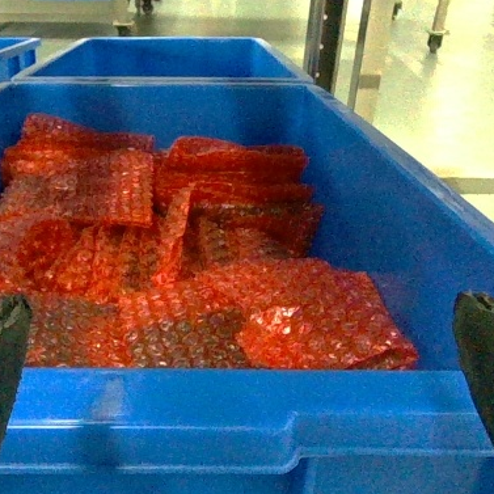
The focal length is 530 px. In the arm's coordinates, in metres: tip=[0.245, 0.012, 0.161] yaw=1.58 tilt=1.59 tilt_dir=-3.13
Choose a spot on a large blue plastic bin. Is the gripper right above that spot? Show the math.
Large blue plastic bin: at (157, 425)
Where the gripper would land: below the image
Gap right in the image ≈ -0.018 m
Gap up in the image ≈ 0.016 m
Image right, in the arm's axes = (cos(yaw), sin(yaw)) = (cos(1.58), sin(1.58)) = (-0.009, 1.000)
Image up, in the arm's axes = (-sin(yaw), cos(yaw)) = (-1.000, -0.009)
Move = gap right × image right + gap up × image up = -0.018 × (-0.009, 1.000) + 0.016 × (-1.000, -0.009) = (-0.016, -0.018) m
Target = tip + move = (0.245, 0.012) + (-0.016, -0.018) = (0.229, -0.006) m
Length of the move = √((-0.016)² + (-0.018)²) = 0.024 m
Lined up (within 0.02 m)? 0.024 ≥ 0.02, so no
